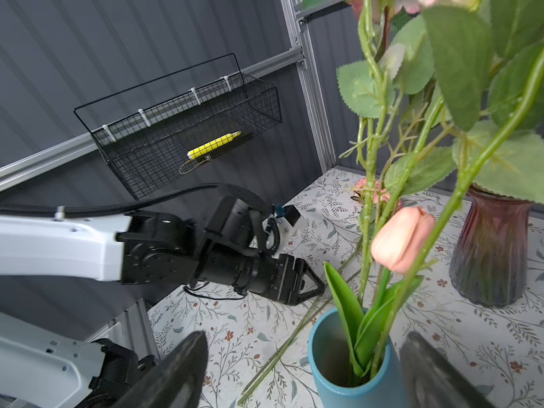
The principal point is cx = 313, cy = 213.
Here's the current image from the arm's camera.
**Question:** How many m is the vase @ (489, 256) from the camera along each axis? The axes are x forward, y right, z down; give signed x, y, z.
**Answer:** (0.336, 0.257, 0.060)

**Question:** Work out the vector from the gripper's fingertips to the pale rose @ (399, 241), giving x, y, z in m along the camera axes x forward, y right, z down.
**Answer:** (0.066, 0.062, -0.031)

